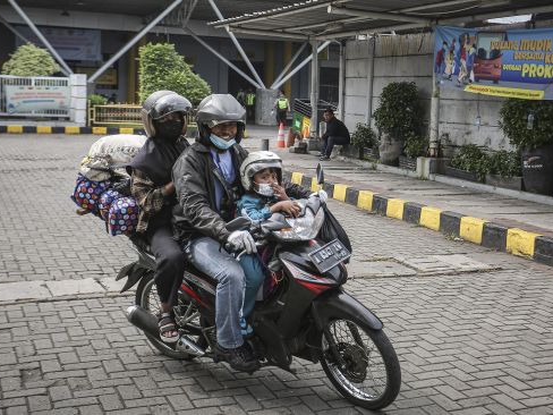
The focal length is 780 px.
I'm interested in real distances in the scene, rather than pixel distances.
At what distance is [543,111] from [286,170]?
547 cm

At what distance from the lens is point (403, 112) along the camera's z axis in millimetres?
14719

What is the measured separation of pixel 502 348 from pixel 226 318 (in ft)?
6.90

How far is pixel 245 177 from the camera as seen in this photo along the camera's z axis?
439 cm

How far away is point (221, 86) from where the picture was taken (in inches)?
1421

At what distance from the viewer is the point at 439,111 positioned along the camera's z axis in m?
13.9

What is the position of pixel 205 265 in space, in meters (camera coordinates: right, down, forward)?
(-0.38, 0.31, 4.23)

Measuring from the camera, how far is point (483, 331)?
18.3 ft

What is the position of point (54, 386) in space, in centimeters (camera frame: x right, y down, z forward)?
(-122, 98, 436)

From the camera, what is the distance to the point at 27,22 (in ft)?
86.0

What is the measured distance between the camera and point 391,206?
36.2ft

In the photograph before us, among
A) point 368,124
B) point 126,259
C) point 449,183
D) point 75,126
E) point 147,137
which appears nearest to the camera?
point 147,137

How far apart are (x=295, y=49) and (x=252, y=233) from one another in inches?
1330

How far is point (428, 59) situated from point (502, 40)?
9.34 feet

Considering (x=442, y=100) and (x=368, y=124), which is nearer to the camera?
(x=442, y=100)

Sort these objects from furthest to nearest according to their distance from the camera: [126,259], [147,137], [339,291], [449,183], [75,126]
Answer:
[75,126], [449,183], [126,259], [147,137], [339,291]

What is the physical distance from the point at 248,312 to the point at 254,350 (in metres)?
0.22

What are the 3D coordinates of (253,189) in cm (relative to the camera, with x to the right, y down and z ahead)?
(-13, -10, 443)

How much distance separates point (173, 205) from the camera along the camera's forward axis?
471cm

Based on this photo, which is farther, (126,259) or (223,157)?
(126,259)

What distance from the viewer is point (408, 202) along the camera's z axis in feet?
35.8

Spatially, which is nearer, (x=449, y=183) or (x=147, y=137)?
(x=147, y=137)

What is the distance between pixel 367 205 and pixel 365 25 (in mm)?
5602
